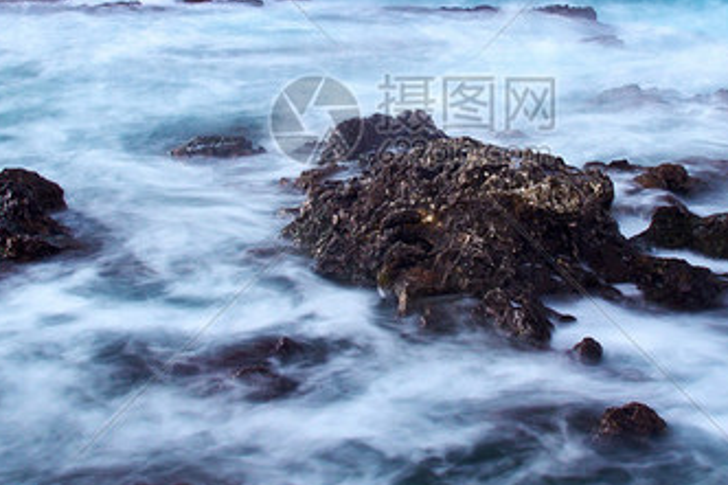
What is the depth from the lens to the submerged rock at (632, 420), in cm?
463.3
